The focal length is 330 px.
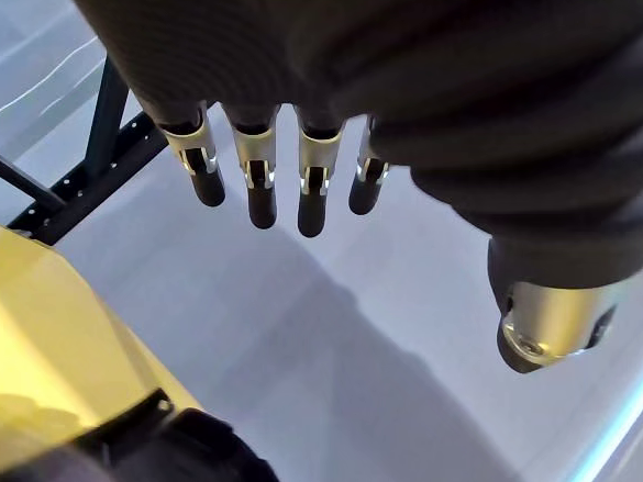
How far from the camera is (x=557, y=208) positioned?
51mm

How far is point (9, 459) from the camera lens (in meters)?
0.119

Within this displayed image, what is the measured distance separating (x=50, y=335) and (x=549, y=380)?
30.16 inches

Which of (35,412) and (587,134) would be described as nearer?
(587,134)

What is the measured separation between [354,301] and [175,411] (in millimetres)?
460

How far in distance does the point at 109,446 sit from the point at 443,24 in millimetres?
202

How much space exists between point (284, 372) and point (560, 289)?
0.586m

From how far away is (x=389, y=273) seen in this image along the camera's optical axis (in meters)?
0.684

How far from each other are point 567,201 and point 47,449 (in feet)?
0.643

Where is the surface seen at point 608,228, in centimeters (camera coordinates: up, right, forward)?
(0.3, 6.9, 7.9)

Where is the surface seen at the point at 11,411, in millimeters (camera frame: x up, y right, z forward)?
(-74, -135, 140)

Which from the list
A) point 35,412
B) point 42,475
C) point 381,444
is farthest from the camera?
point 381,444

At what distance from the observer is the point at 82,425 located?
0.166 metres

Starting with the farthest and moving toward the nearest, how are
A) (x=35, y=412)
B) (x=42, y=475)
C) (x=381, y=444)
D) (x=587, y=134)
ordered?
1. (x=381, y=444)
2. (x=35, y=412)
3. (x=42, y=475)
4. (x=587, y=134)

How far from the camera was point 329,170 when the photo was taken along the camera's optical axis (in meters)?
0.138

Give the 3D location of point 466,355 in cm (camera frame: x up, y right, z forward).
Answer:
(-22.5, 28.3, 63.2)

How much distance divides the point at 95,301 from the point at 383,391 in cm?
50.1

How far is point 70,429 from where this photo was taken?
0.157 meters

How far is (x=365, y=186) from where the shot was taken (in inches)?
8.12

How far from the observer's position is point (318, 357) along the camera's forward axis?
0.633m

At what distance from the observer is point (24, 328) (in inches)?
7.79

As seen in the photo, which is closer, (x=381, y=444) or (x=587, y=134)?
(x=587, y=134)
